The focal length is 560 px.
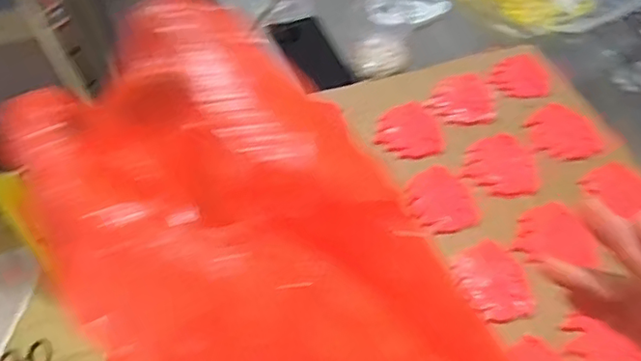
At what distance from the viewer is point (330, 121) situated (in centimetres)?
23.2

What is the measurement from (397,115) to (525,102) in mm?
168

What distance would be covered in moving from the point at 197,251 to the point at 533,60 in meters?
0.669

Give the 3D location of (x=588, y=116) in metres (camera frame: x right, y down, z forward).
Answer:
(0.328, -0.079, 0.688)

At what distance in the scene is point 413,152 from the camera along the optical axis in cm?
66.8

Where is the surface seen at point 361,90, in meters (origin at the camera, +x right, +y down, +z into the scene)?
(0.053, -0.117, 0.729)

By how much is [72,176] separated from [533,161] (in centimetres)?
55.0

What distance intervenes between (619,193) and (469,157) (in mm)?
167

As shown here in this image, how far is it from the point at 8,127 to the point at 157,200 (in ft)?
0.220

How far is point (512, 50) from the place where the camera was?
75.3 cm

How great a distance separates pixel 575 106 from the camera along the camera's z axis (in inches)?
27.97

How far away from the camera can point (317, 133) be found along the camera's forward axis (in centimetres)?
22.0

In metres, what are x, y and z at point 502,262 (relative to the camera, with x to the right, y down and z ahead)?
(0.183, 0.082, 0.565)

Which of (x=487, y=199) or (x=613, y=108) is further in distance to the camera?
(x=613, y=108)

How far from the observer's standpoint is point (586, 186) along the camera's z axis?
64.1 cm

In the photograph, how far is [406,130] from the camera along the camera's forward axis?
2.219ft

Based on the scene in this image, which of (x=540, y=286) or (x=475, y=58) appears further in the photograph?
(x=475, y=58)

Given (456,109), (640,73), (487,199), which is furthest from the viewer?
(640,73)

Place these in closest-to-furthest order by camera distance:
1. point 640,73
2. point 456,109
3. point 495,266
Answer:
1. point 495,266
2. point 456,109
3. point 640,73

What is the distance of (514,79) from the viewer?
0.743 meters

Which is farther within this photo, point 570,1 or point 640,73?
point 570,1

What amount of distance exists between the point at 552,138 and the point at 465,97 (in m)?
0.116

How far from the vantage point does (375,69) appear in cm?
76.9
